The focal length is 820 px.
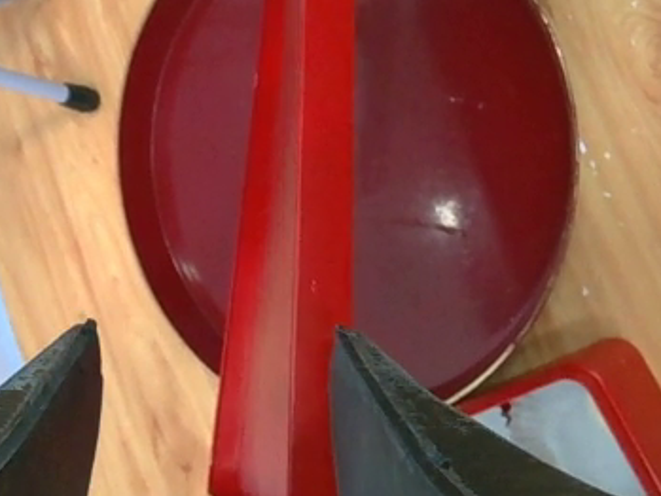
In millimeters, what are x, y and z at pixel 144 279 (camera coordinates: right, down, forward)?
(-126, 21, 540)

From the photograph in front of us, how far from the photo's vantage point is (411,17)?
43.5cm

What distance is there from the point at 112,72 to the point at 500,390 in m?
0.350

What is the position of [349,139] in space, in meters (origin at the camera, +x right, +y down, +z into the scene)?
(0.003, -0.022, 0.165)

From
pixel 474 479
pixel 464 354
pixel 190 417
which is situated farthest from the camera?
pixel 190 417

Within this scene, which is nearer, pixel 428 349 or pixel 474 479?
pixel 474 479

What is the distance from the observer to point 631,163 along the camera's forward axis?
39.3 centimetres

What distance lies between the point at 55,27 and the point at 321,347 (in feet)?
1.719

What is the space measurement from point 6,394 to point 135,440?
1.753 ft

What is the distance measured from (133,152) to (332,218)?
0.411 meters

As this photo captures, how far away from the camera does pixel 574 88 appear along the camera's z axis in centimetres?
40.1

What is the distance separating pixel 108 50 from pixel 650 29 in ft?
1.168

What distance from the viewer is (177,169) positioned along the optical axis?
543 mm

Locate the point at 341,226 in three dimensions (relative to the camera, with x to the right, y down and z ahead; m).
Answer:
(0.002, -0.004, 0.160)

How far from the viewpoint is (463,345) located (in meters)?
0.447

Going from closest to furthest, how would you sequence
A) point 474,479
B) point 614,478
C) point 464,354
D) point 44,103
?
point 474,479 < point 614,478 < point 464,354 < point 44,103

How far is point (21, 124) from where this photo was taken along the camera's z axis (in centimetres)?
63.5

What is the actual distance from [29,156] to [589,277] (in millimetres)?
437

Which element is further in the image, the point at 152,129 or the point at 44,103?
the point at 44,103

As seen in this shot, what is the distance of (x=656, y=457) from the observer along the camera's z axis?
0.358m

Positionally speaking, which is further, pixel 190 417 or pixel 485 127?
pixel 190 417

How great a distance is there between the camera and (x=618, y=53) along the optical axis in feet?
1.275

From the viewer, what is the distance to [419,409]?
4.14 inches
